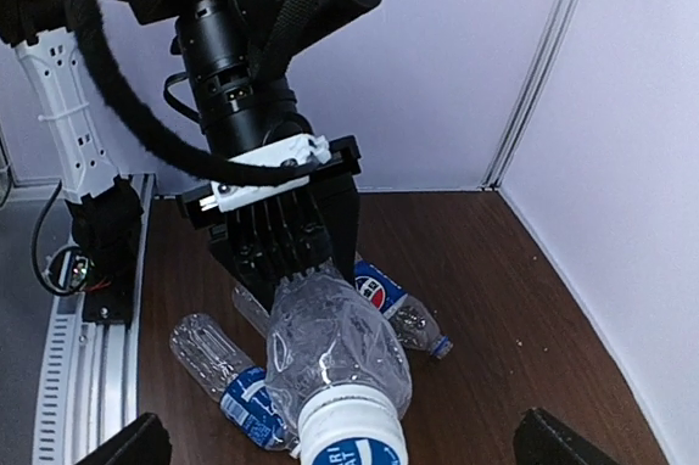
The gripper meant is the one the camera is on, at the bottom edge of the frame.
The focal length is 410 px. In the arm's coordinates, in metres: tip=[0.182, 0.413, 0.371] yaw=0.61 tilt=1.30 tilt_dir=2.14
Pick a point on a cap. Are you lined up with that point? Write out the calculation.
Cap: at (351, 436)
Where the gripper would land if it went straight down: (340, 450)
Offset right in the picture ≈ 0.002 m
Offset up in the picture ≈ 0.003 m
Picture right, in the arm's axes = (cos(yaw), sin(yaw)) = (cos(0.61), sin(0.61)) = (0.820, 0.573)
Picture up, in the arm's axes = (-sin(yaw), cos(yaw)) = (-0.573, 0.820)
Move = offset right × picture right + offset up × picture up = 0.002 × (0.820, 0.573) + 0.003 × (-0.573, 0.820) = (0.000, 0.004) m
New position = tip + move = (0.182, 0.413) + (0.000, 0.004) = (0.182, 0.417) m
Length of the move = √(0.000² + 0.004²) = 0.004 m
Lined up (within 0.02 m)? 0.004 < 0.02, so yes
